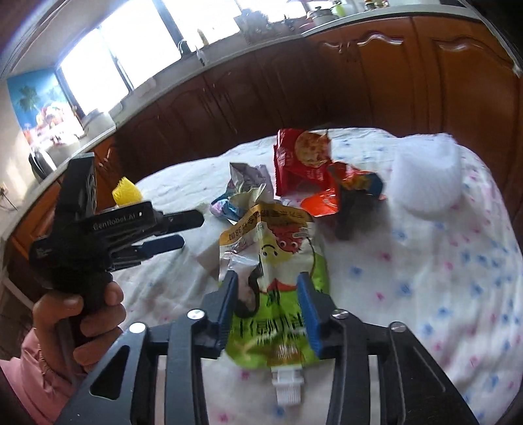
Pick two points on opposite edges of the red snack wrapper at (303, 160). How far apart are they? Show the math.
Actual size ~ 6.3 cm
Edge pixels: (274, 162), (331, 160)
Apparent size = sqrt((331 - 274)**2 + (162 - 160)**2) = 57 px
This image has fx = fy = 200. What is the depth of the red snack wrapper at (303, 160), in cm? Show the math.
Distance from the camera = focal length * actual size / apparent size = 200 * 6.3 / 57 = 22.1 cm
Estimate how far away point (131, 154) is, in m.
1.134
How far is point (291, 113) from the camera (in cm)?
122.9
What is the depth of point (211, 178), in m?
0.325
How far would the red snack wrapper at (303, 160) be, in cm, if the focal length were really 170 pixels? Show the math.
Distance from the camera = focal length * actual size / apparent size = 170 * 6.3 / 57 = 18.8 cm
